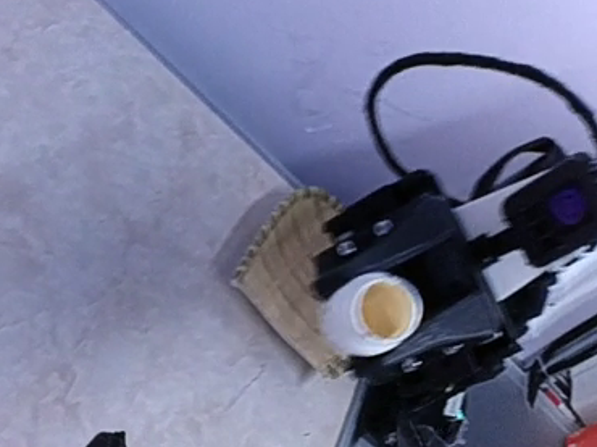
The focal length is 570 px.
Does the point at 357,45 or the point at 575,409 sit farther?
the point at 575,409

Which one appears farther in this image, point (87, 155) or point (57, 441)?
point (87, 155)

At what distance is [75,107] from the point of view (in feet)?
1.65

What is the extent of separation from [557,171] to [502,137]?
46.4 centimetres

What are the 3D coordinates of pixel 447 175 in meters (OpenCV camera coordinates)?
(0.187, -0.058, 0.697)

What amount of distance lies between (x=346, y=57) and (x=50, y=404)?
0.50 metres

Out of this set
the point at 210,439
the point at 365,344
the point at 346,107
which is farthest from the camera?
the point at 346,107

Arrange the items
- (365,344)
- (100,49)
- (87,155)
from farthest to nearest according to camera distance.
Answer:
(100,49) → (87,155) → (365,344)

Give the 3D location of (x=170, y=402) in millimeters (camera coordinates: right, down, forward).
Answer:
(-93, 134, 404)

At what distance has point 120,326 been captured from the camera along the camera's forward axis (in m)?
0.41

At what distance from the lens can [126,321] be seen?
16.45 inches

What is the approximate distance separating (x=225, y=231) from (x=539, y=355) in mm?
524

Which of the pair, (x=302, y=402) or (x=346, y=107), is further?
(x=346, y=107)

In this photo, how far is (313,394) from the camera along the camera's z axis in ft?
1.66

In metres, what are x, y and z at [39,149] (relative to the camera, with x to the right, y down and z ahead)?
(-0.220, -0.061, 0.448)

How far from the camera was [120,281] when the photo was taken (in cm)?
43.5

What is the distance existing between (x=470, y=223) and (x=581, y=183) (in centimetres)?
7.2

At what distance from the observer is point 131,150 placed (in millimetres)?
522

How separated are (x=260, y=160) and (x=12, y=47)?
0.30m

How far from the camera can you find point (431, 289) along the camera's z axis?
25.7cm

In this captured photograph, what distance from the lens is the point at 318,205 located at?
622mm

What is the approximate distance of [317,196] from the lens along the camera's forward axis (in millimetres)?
620

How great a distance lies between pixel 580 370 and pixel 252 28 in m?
0.74
